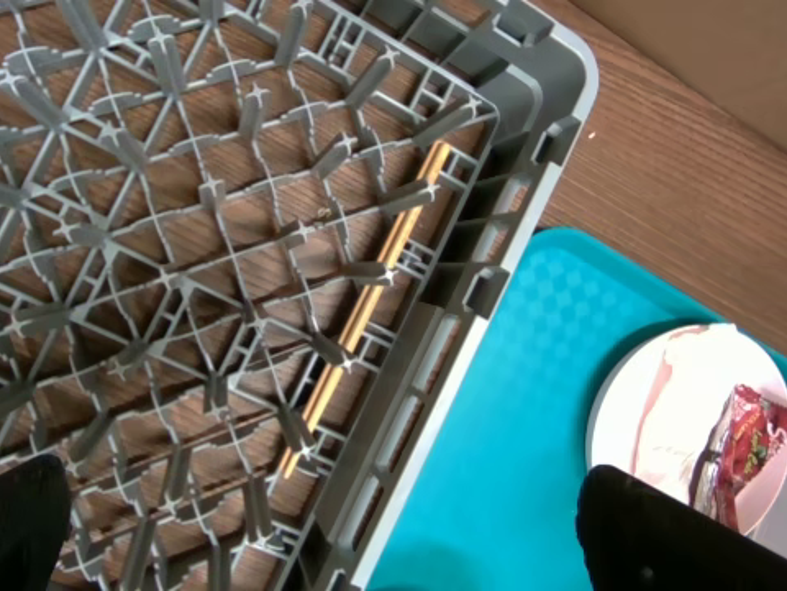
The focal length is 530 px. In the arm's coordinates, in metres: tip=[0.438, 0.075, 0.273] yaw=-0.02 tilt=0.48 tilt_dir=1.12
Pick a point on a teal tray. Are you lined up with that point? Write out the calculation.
Teal tray: at (482, 536)
Where the gripper would land: (238, 333)
Error right in the picture ≈ 0.188 m
Error up in the picture ≈ -0.159 m
Picture right, in the arm's axes = (cos(yaw), sin(yaw)) = (cos(-0.02), sin(-0.02)) = (1.000, -0.020)
Picture up, in the arm's axes = (-sin(yaw), cos(yaw)) = (0.020, 1.000)
Move = error right × picture right + error up × picture up = 0.188 × (1.000, -0.020) + (-0.159) × (0.020, 1.000) = (0.185, -0.163) m
Goal = tip + move = (0.438, 0.075) + (0.185, -0.163) = (0.623, -0.088) m
Distance to move = √(0.185² + (-0.163)²) = 0.247 m
Lined up (within 0.02 m)? 0.247 ≥ 0.02, so no
